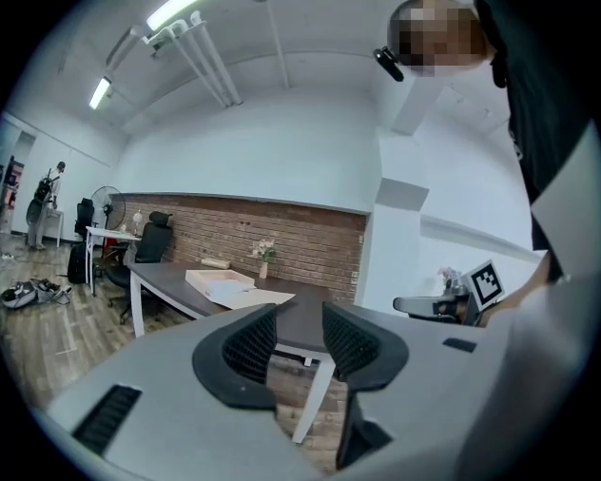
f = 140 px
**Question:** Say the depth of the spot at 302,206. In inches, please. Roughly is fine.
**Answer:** about 51 in

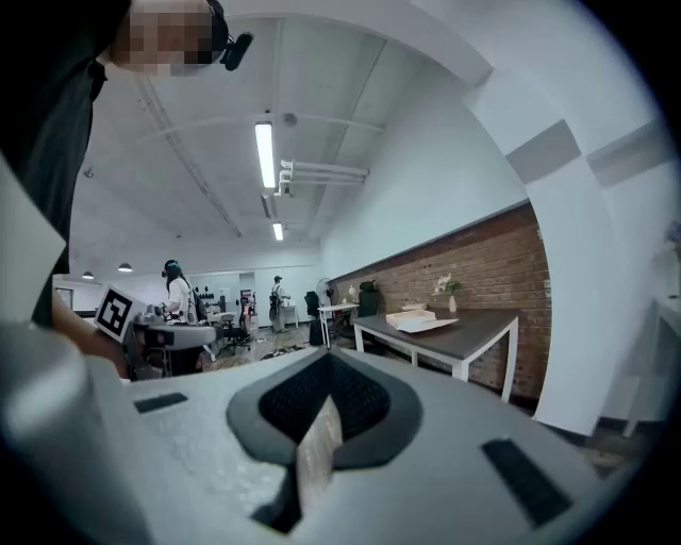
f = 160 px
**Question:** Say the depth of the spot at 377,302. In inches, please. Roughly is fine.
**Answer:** about 93 in

